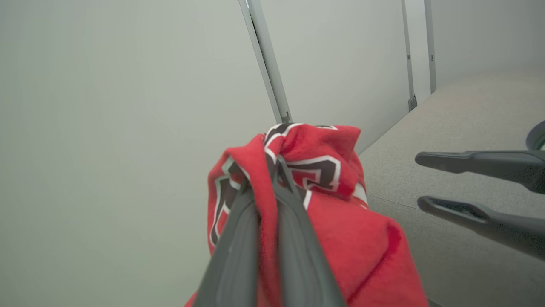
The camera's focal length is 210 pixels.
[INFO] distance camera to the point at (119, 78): 462 mm.
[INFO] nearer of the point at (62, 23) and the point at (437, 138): The point at (62, 23).
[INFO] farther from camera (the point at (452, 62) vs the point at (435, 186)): The point at (452, 62).
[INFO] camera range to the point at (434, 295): 405 mm.
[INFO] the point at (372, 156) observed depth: 603 mm.
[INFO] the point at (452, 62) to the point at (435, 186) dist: 1155 mm.
